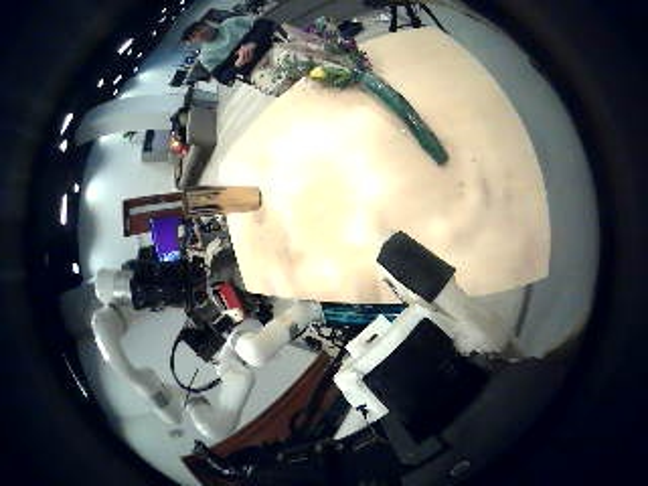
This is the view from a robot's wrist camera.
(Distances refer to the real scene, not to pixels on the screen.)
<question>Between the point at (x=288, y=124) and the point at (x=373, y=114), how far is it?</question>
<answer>11.4 in</answer>
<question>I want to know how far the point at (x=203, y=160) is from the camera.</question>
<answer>97.9 in</answer>
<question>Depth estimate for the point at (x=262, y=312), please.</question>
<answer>79.5 in</answer>
